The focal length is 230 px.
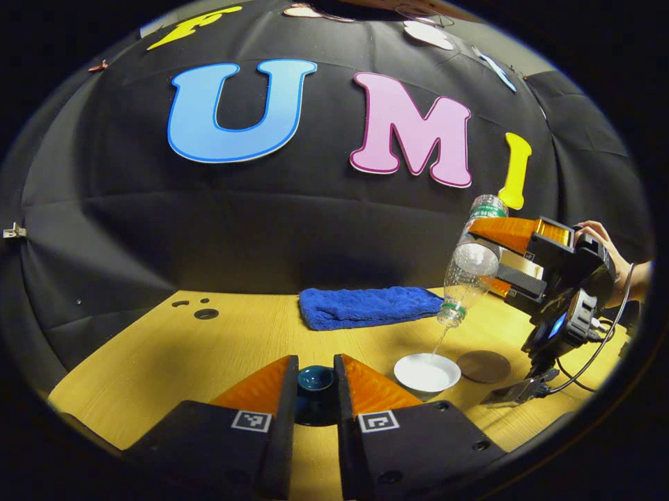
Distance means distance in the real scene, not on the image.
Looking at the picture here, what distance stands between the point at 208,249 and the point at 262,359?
12.43 inches

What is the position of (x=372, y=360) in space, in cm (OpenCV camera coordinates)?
(6.4, 19.3, 30.6)

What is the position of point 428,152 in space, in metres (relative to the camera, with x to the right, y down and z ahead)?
(0.232, -0.266, 0.458)

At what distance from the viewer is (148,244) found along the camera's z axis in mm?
408

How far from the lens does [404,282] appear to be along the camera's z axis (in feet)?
1.93

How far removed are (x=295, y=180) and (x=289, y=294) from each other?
12.61 inches

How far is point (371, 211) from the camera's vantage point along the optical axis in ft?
1.60

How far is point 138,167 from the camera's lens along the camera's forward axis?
1.050 feet

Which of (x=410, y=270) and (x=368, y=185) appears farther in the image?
(x=410, y=270)

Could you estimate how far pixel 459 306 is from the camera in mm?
207

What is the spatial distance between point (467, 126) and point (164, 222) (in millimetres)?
834

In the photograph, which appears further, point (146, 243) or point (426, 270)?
point (426, 270)

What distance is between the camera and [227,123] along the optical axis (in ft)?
1.10

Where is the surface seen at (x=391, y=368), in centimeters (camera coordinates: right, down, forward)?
(9.1, 19.9, 28.4)

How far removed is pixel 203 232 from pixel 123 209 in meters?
0.24

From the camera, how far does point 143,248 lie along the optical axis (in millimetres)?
406

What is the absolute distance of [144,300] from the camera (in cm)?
45.6

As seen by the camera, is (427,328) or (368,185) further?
(368,185)

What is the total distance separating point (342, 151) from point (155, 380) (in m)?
0.56

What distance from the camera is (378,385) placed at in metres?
0.10

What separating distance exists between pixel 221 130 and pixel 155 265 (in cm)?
41.1
